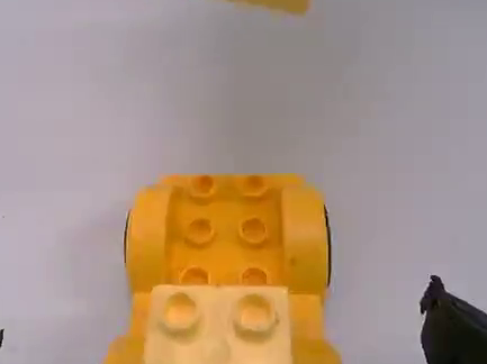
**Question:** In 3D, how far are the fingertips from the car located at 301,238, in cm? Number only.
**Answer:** 3.7

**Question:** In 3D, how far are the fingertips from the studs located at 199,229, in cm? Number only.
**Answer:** 4.1

